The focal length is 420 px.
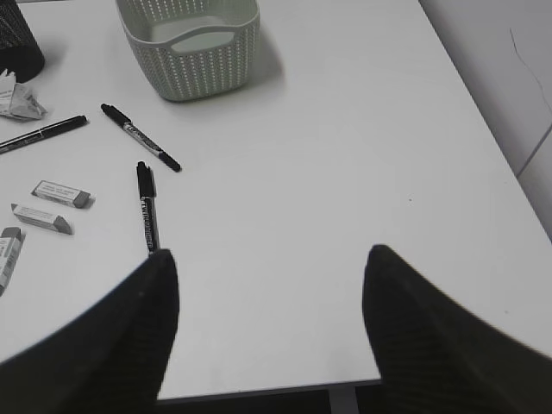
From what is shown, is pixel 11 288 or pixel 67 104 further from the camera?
pixel 67 104

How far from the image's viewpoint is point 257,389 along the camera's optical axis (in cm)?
32.0

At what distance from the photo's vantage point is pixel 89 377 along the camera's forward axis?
0.215 feet

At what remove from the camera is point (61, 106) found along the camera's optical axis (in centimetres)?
51.4

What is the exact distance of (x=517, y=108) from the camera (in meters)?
0.461

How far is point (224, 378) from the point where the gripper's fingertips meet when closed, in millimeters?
239

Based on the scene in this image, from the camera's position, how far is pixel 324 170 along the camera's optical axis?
447 millimetres

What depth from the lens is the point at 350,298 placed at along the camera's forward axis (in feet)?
1.183

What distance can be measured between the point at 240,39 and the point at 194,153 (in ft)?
0.438

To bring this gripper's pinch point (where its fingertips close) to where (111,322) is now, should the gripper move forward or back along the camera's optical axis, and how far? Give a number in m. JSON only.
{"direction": "back", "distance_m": 0.039}

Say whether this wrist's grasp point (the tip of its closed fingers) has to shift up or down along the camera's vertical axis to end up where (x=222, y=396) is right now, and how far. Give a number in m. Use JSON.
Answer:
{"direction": "down", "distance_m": 0.129}

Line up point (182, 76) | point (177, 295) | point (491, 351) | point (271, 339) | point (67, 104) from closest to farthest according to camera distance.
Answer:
point (491, 351), point (177, 295), point (271, 339), point (182, 76), point (67, 104)

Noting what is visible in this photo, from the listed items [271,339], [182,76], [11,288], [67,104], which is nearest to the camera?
[271,339]

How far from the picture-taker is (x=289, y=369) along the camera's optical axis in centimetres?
32.7

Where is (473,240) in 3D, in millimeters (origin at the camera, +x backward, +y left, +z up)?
(-393, -181, -46)

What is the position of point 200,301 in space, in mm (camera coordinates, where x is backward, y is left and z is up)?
(-362, 66, -94)

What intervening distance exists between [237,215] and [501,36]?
0.359 metres

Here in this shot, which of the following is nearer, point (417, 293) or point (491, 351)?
point (491, 351)

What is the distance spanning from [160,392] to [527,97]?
0.448m

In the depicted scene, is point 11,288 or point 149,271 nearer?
point 149,271

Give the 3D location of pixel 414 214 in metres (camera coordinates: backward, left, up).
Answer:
(-0.411, -0.133, -0.023)

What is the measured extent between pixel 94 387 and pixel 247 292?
304 mm

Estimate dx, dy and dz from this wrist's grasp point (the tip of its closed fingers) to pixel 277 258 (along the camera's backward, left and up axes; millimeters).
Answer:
(-264, -1, -36)

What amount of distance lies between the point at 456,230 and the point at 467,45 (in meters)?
0.279

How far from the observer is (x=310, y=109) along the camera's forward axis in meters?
0.503

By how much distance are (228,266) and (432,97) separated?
31.9 cm

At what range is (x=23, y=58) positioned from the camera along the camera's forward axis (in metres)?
0.531
